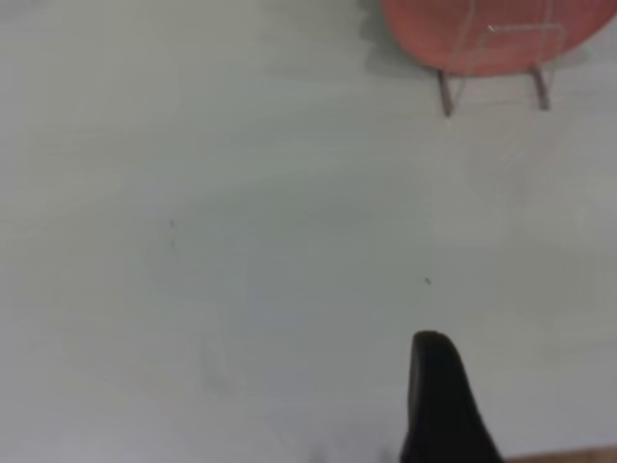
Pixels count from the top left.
1. Along the viewing direction, how far away is the surface at (514, 276)? In millimetres, please. Number only.
466
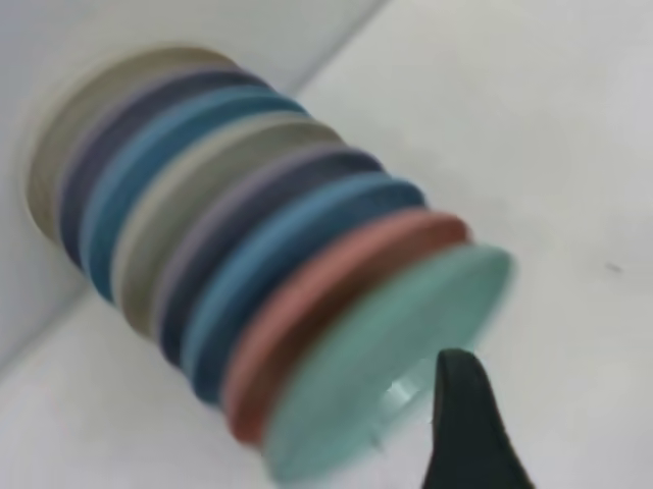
2. Along the viewing direction, how far away is the surface at (112, 434)? In millimetres, please. Number only.
503
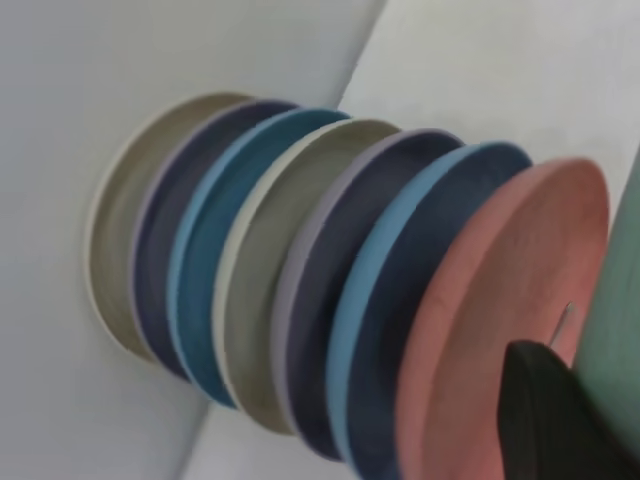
3. Along the viewing direction, how far away is the surface at (493, 65)? In millimetres, please. Number only.
495
